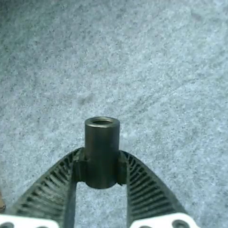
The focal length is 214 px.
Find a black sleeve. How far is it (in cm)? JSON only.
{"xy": [101, 142], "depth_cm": 11.1}
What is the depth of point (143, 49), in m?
0.20
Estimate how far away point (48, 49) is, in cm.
23.5
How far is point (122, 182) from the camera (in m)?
0.11
